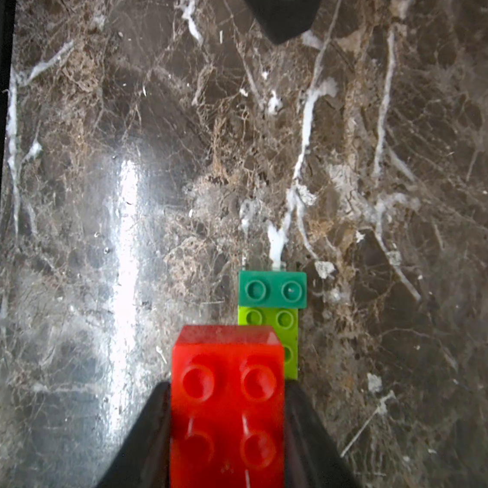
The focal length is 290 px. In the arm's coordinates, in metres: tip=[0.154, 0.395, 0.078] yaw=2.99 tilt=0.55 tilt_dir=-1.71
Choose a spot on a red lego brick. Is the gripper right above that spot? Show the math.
Red lego brick: pixel (227, 361)
Where the gripper would land: (230, 396)
Offset right in the picture ≈ -0.001 m
Offset up in the picture ≈ 0.016 m
Picture right, in the arm's axes = (cos(yaw), sin(yaw)) = (cos(2.99), sin(2.99)) = (-0.989, 0.151)
Picture up, in the arm's axes = (-sin(yaw), cos(yaw)) = (-0.151, -0.989)
Move = offset right × picture right + offset up × picture up = -0.001 × (-0.989, 0.151) + 0.016 × (-0.151, -0.989) = (-0.001, -0.016) m
Target = tip + move = (0.154, 0.395) + (-0.001, -0.016) = (0.153, 0.379) m
Length of the move = √((-0.001)² + (-0.016)²) = 0.016 m
Lined up (within 0.02 m)? 0.016 < 0.02, so yes
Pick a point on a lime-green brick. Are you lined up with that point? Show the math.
Lime-green brick: pixel (282, 317)
Where the gripper would land: (230, 396)
Offset right in the picture ≈ 0.025 m
Offset up in the picture ≈ 0.016 m
Picture right, in the arm's axes = (cos(yaw), sin(yaw)) = (cos(2.99), sin(2.99)) = (-0.989, 0.151)
Picture up, in the arm's axes = (-sin(yaw), cos(yaw)) = (-0.151, -0.989)
Move = offset right × picture right + offset up × picture up = 0.025 × (-0.989, 0.151) + 0.016 × (-0.151, -0.989) = (-0.027, -0.012) m
Target = tip + move = (0.154, 0.395) + (-0.027, -0.012) = (0.127, 0.383) m
Length of the move = √((-0.027)² + (-0.012)²) = 0.030 m
Lined up (within 0.02 m)? 0.030 ≥ 0.02, so no
